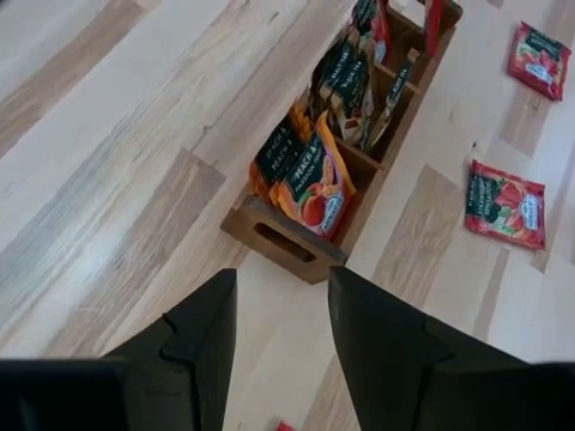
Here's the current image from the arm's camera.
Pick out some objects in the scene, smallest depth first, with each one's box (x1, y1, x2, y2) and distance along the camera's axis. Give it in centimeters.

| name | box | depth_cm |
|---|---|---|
| orange tea packet | [249, 116, 304, 202] | 23.6 |
| orange tea packet | [278, 111, 356, 239] | 23.8 |
| wooden box | [222, 1, 462, 284] | 24.4 |
| orange tea packet | [289, 97, 311, 144] | 24.5 |
| red tea packet | [465, 160, 545, 249] | 33.1 |
| red tea packet | [508, 22, 571, 101] | 39.5 |

